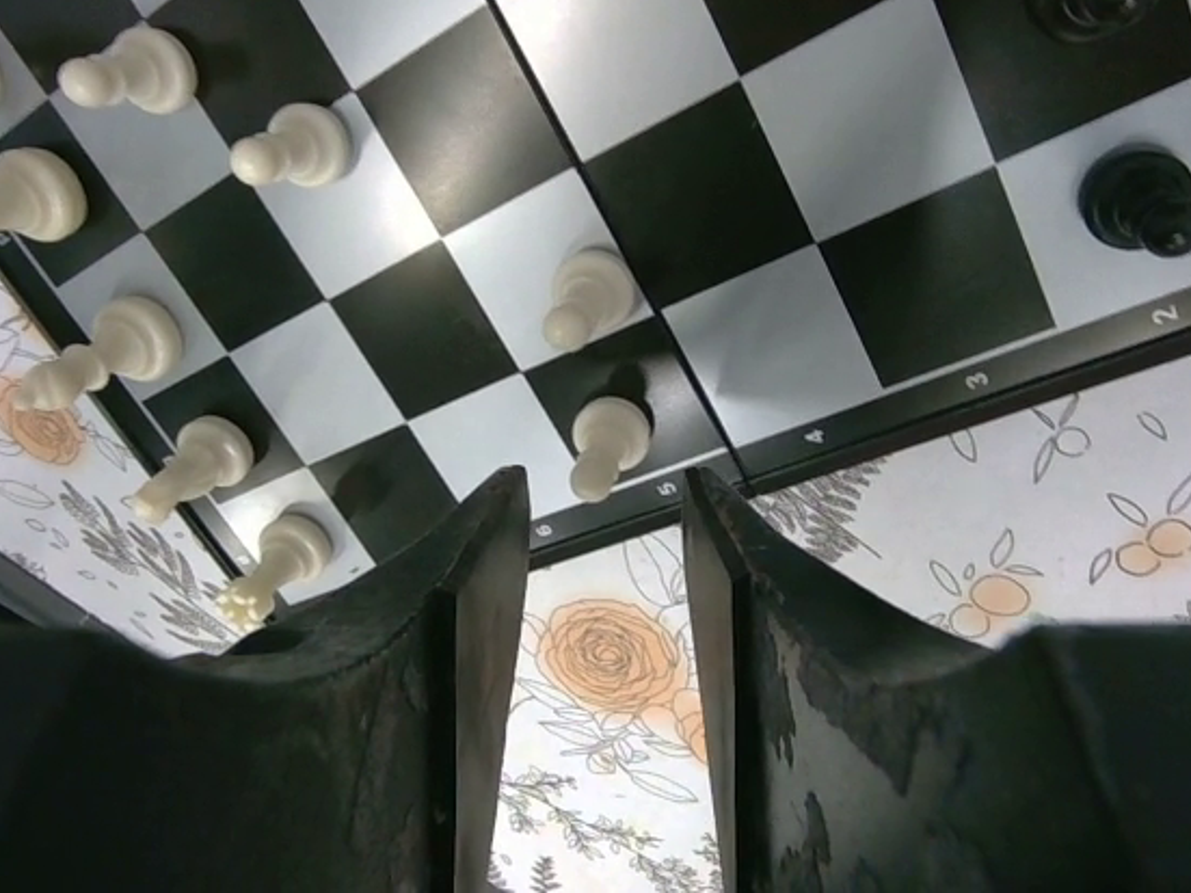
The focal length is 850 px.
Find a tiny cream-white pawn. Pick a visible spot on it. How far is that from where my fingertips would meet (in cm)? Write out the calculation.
Where the fingertips would meet: pixel (599, 493), depth ≈ 14.9 cm
Tiny cream-white pawn: pixel (305, 148), depth ≈ 15.5 cm
Forward = object depth − fingertip depth = 15.5 − 14.9 = 0.6 cm
Right of the fingertips ≈ -5.4 cm
Down from the fingertips ≈ -6.3 cm
Straight-line distance = √(forward² + right² + down²) = √(0.6² + (-5.4)² + (-6.3)²) = 8.3 cm
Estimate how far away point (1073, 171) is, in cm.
13.6
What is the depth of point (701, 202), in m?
0.152
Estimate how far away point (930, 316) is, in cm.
15.2
